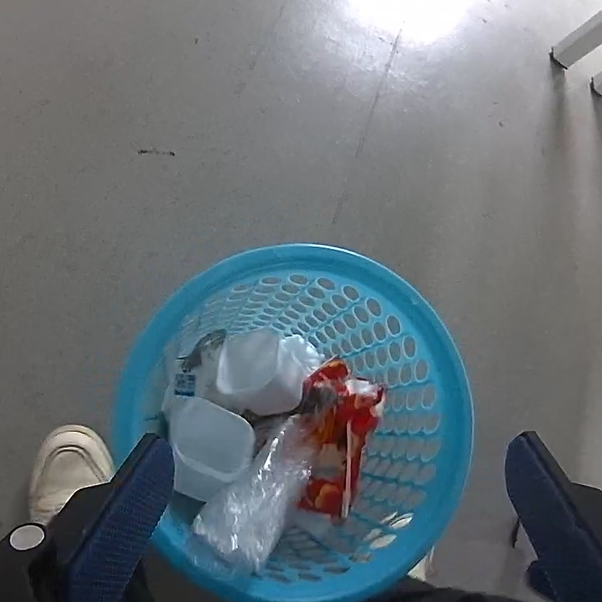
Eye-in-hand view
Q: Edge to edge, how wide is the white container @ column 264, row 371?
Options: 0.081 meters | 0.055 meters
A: 0.081 meters
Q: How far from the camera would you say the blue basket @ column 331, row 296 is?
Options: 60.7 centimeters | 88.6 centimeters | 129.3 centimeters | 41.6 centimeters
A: 41.6 centimeters
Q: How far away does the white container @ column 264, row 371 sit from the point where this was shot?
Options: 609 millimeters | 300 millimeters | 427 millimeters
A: 427 millimeters
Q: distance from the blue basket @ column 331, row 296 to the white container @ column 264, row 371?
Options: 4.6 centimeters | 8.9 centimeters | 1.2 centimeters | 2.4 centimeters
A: 8.9 centimeters
